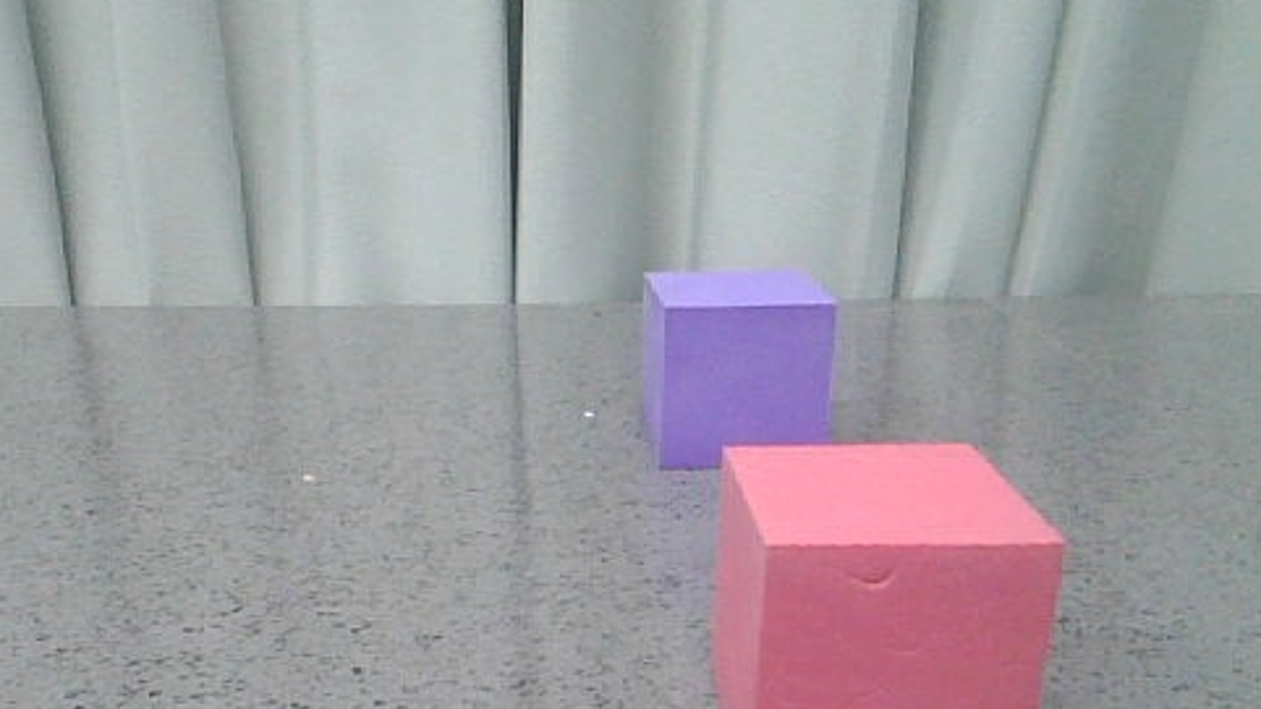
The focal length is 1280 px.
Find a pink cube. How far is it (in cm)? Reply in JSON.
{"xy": [888, 574], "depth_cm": 25.2}
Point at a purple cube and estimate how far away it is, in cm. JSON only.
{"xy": [736, 341], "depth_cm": 44.7}
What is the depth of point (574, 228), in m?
0.70
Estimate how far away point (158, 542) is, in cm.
40.4
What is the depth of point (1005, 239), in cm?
71.6
